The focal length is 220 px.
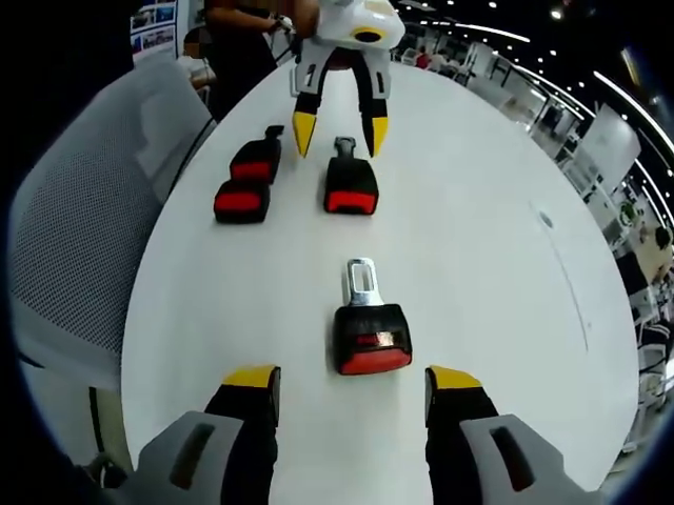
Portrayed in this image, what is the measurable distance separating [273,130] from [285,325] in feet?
0.946

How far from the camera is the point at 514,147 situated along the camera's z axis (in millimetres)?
474

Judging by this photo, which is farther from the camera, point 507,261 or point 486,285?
point 507,261

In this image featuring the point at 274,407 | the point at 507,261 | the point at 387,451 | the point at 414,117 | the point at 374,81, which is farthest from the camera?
the point at 414,117

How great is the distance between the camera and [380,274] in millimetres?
192

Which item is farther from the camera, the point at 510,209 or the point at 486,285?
the point at 510,209

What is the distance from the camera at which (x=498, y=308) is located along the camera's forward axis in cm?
18.7

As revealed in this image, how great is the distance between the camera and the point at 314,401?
0.440 feet

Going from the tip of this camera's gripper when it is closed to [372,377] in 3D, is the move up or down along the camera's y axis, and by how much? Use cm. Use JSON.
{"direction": "down", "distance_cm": 2.2}

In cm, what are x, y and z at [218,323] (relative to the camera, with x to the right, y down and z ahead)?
(-9.9, 4.9, 15.2)

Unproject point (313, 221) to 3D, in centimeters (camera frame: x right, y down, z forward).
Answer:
(-3.0, -3.9, 21.2)

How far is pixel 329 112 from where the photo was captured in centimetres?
35.7

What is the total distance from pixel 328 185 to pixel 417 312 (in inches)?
5.55

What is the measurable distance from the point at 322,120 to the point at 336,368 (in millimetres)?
373

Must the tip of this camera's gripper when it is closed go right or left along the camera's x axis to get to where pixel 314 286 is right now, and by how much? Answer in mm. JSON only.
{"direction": "left", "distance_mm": 28}

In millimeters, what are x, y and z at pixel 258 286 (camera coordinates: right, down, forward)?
(-69, 20, 172)

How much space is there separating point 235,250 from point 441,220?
0.720 feet

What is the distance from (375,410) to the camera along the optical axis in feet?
0.441

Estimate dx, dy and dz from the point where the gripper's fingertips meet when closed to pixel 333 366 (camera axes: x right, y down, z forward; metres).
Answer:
(-0.012, 0.014, 0.023)

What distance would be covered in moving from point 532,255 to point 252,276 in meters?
0.352

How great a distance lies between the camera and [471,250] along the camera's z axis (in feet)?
0.722

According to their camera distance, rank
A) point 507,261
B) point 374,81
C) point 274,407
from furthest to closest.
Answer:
point 507,261, point 374,81, point 274,407

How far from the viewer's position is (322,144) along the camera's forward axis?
286 millimetres

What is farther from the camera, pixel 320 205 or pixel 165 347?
pixel 320 205

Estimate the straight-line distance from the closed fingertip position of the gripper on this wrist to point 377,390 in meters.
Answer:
0.042

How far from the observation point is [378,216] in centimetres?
22.5

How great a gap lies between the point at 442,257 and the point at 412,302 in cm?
6.4
